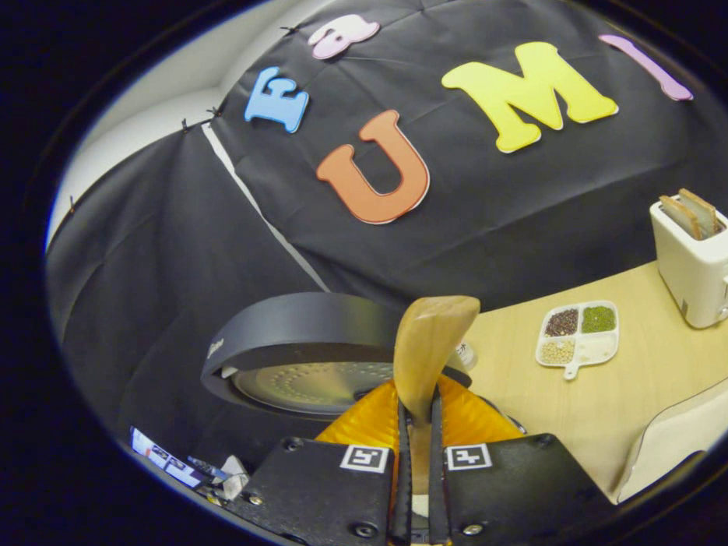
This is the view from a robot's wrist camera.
(1) Seen from the camera, which is farther off, the surface at (366, 413) or the surface at (514, 299)?
Solution: surface at (514, 299)
(2) quick q: the surface at (403, 426) farther from cam than the surface at (511, 447)? Write 1 for yes and 0 for no.
Solution: 1
(3) Would you say the surface at (488, 215) or the surface at (229, 311) is farther from the camera?
Solution: surface at (229, 311)
(4) What's the range from the camera to the surface at (234, 142), in millimetres? Leave out the unit.
Solution: 693
(5) Distance from the surface at (488, 215) to the surface at (511, 447), in millimetres? Leave out the unit.
Solution: 580
(6) Let me check the distance from the surface at (514, 299) to the surface at (403, 426). Report lengths in millimetres. Leave out the unit.
Solution: 631
